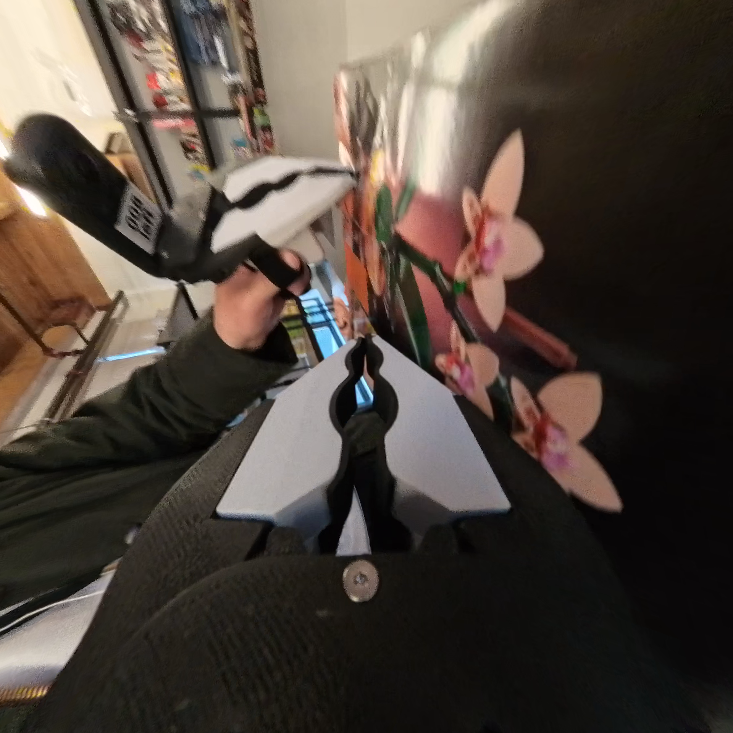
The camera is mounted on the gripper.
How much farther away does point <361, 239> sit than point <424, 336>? Something like 0.053 metres.
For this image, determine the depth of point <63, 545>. The camera is 0.294 metres from point <63, 545>.
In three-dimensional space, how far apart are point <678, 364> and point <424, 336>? 0.089 metres
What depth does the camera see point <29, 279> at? Somewhere near 3.561 metres.
